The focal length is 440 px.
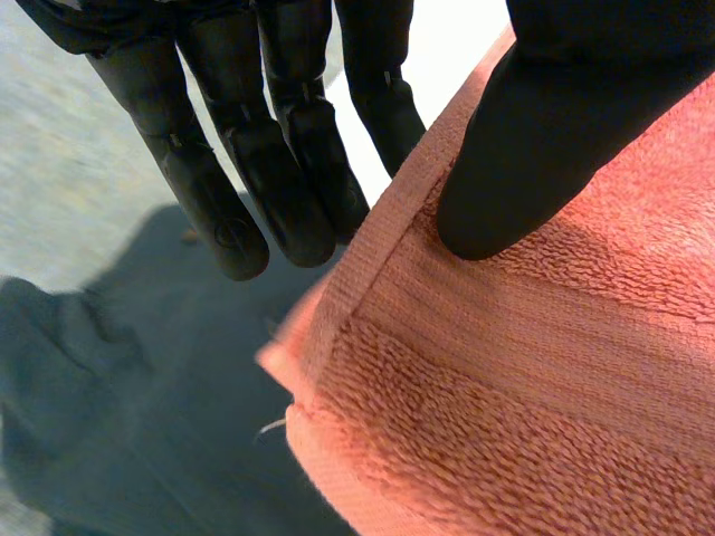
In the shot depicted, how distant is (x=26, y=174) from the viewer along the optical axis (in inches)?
18.88

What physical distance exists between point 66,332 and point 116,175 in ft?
0.986

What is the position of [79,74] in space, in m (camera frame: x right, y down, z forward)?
(-0.310, -0.220, 0.484)

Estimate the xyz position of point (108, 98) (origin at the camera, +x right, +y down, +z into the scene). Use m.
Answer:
(-0.289, -0.201, 0.503)

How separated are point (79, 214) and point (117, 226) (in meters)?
0.042

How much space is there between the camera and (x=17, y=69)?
0.456 metres

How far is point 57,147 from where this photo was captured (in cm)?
48.9

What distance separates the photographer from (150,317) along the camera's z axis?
0.268m

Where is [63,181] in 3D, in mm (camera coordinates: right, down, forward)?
(-339, -104, 499)

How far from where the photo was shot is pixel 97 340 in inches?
10.73

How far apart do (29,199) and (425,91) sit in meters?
0.447

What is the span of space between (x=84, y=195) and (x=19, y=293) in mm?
215

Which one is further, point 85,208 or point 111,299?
point 85,208

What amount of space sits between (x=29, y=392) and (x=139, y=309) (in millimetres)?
77

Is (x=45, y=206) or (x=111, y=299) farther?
(x=45, y=206)

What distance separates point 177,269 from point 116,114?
0.308 m

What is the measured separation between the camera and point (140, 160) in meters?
0.535

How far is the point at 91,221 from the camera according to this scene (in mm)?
523

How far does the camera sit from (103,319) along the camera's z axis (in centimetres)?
29.0

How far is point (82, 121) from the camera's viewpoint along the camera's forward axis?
19.48 inches
